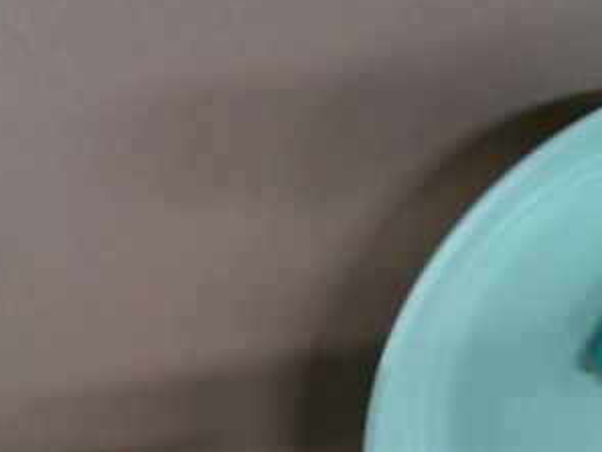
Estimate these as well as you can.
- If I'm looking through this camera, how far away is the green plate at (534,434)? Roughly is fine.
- approximately 23 centimeters
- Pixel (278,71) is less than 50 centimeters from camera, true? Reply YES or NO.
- YES
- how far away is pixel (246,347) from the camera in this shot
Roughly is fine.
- approximately 22 centimeters
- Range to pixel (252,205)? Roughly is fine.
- approximately 21 centimeters
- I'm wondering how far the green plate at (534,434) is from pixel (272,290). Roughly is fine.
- approximately 9 centimeters
